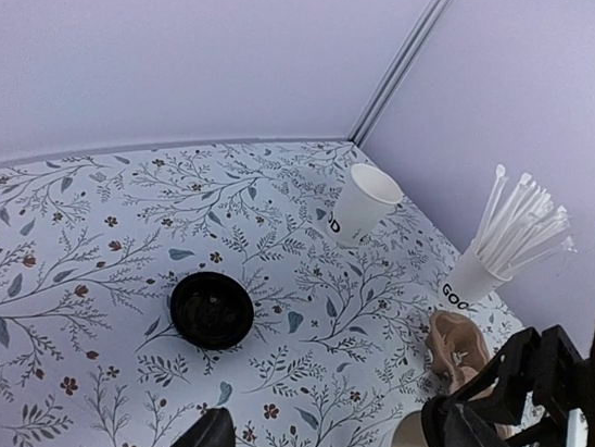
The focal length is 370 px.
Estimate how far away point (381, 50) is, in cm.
73.9
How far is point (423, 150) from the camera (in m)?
0.830
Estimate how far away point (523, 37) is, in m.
0.614
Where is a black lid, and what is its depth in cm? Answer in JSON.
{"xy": [210, 305], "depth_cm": 38.3}
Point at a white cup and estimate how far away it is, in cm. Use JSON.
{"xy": [369, 196], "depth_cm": 50.5}
